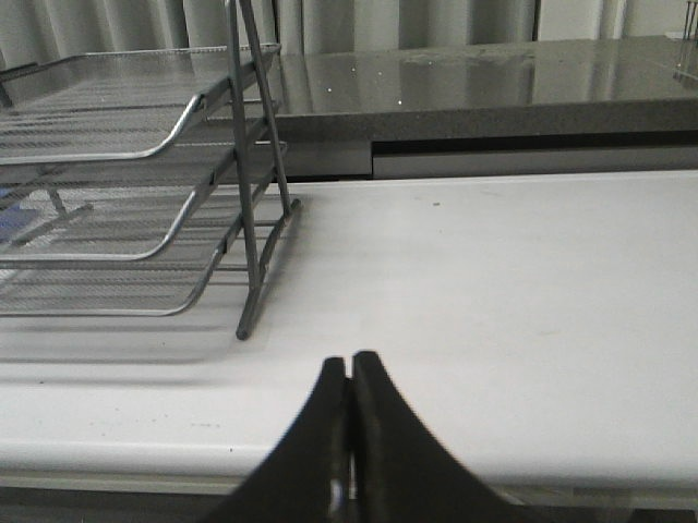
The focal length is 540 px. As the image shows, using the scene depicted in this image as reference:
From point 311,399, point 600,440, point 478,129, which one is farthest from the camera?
point 478,129

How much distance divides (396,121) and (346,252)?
223 millimetres

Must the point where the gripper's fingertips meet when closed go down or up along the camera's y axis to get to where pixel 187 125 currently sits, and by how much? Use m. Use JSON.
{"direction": "up", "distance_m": 0.117}

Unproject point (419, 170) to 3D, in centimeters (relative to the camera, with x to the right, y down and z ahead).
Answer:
(10.1, -10.7, 73.2)

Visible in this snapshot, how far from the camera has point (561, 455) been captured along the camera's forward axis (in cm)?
31.9

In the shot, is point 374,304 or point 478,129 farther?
point 478,129

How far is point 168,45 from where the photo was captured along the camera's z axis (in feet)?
4.306

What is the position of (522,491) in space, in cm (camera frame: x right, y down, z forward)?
(10.6, 14.5, 32.3)

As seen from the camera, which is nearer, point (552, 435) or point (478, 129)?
point (552, 435)

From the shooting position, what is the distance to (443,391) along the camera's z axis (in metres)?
0.371

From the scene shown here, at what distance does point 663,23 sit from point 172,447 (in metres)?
1.261

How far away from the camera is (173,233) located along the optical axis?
0.360 metres

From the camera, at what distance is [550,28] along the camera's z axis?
1.164m

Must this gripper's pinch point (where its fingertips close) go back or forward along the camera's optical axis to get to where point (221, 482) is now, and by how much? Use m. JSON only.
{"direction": "forward", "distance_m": 0.224}

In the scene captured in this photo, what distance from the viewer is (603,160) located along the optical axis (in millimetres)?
701

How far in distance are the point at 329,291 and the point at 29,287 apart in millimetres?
300

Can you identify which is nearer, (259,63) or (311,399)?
(311,399)

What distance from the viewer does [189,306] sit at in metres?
0.400

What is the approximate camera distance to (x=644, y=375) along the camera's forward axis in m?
0.374

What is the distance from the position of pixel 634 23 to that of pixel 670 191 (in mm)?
676

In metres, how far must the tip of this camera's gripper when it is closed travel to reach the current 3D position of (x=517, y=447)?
0.249

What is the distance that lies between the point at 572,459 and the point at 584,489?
21mm

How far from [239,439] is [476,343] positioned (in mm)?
189

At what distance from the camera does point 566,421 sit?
34.1 centimetres

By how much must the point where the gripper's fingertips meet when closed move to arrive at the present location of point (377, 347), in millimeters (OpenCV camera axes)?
(22, 45, 303)

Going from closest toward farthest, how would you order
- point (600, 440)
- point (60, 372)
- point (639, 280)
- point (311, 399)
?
point (311, 399), point (600, 440), point (60, 372), point (639, 280)

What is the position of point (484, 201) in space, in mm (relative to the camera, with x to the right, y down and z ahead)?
(169, -58, 654)
